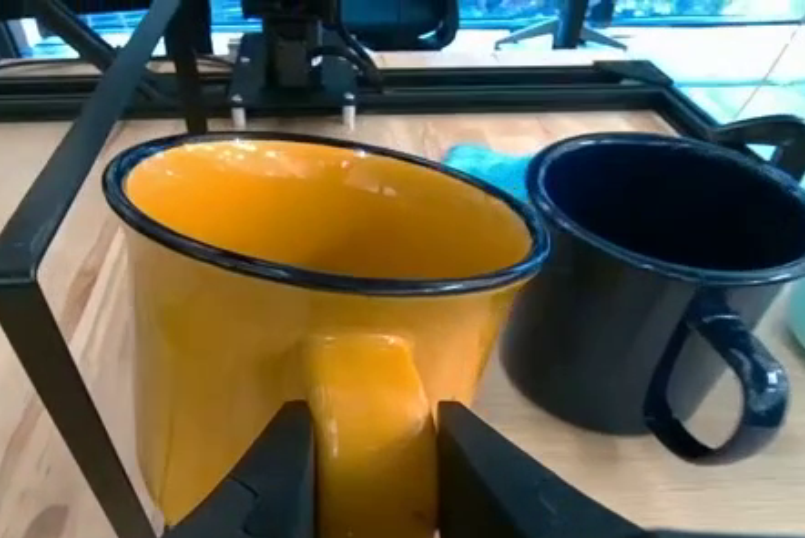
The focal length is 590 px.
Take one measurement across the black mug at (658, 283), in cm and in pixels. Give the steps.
Physical size ~ 12.8 cm
Endpoints: (616, 433), (700, 140)
Size in pixels = sqrt((700 - 616)**2 + (433 - 140)**2) = 305 px
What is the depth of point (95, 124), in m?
0.15
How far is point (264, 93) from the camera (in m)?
0.57
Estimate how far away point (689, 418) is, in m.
0.24
